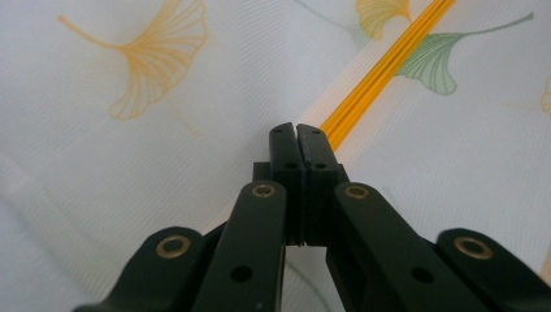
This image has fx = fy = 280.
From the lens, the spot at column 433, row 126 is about 131mm away.
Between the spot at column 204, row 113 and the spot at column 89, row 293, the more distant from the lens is the spot at column 204, row 113.
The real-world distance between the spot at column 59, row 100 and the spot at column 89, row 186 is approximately 37mm.
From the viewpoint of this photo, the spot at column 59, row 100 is 108mm away.
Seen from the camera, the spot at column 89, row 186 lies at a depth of 100mm.
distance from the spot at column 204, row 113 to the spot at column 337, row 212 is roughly 71mm
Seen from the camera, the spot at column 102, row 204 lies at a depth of 99mm.
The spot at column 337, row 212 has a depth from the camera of 68mm.
